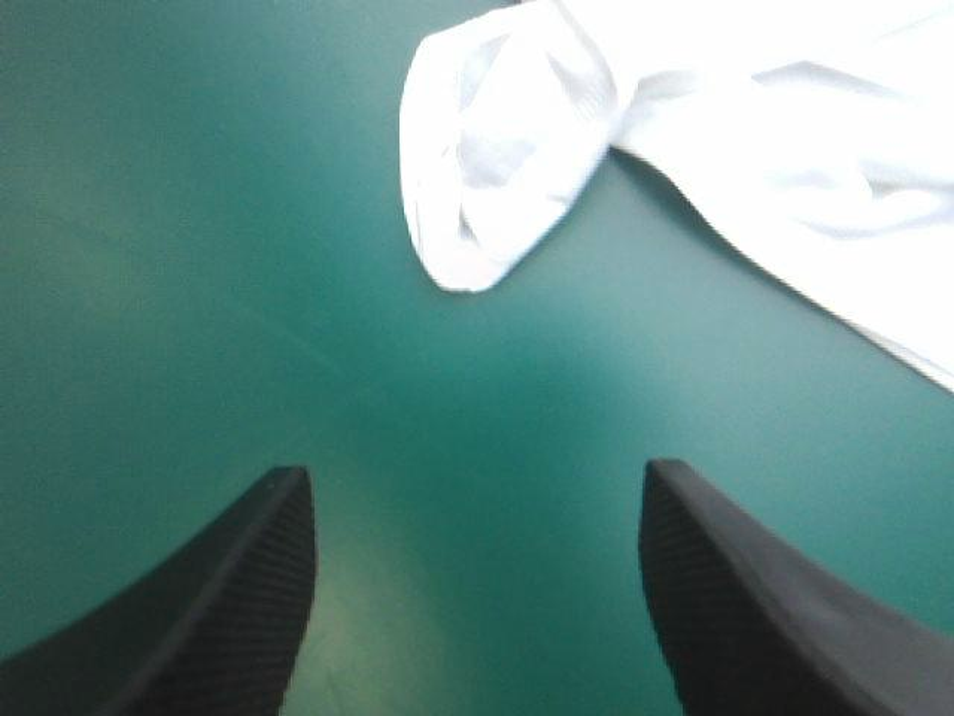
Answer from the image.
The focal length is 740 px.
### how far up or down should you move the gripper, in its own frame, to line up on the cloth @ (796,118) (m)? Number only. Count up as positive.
0.048

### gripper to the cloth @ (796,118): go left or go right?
right

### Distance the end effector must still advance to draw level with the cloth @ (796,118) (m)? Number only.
0.152

